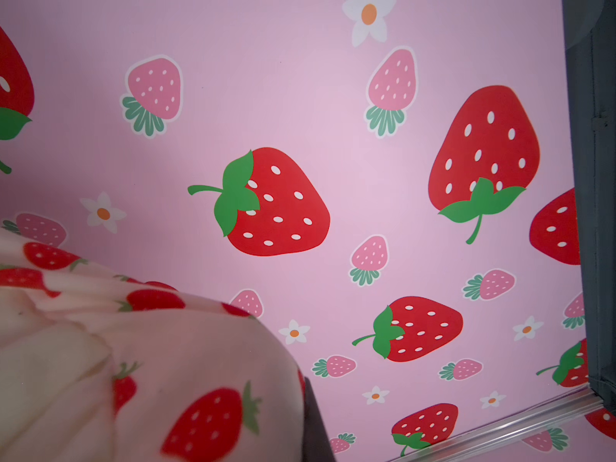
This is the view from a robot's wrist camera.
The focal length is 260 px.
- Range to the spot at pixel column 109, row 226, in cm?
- Somewhere near 39.7 cm.
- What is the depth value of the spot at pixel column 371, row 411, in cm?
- That's 63.6 cm.
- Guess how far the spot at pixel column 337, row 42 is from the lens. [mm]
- 329 mm, roughly.
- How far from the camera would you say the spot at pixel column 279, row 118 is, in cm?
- About 35.8 cm from the camera.
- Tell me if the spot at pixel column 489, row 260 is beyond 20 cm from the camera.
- Yes.
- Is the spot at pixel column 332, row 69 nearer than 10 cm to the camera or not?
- No.
